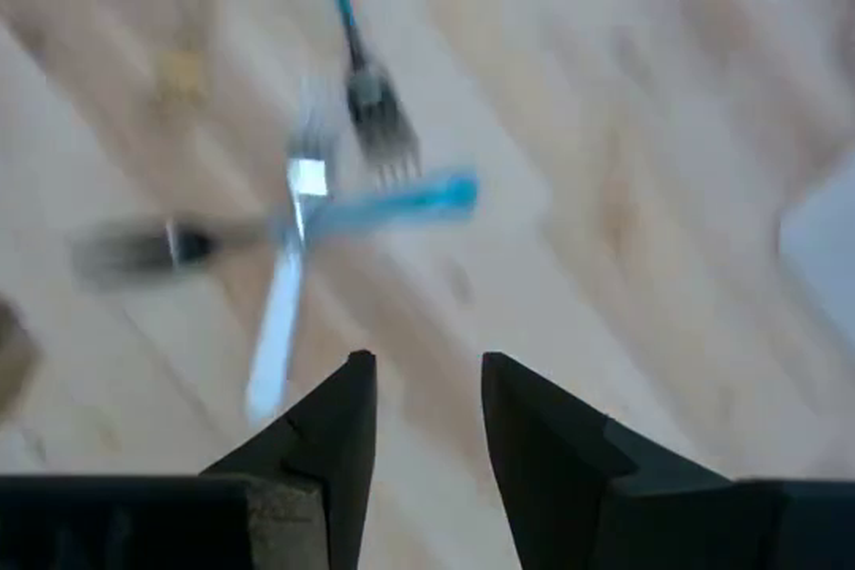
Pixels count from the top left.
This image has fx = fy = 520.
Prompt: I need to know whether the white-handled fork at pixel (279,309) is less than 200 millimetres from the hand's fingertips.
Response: Yes

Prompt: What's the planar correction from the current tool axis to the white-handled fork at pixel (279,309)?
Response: Left 66 millimetres; down 49 millimetres

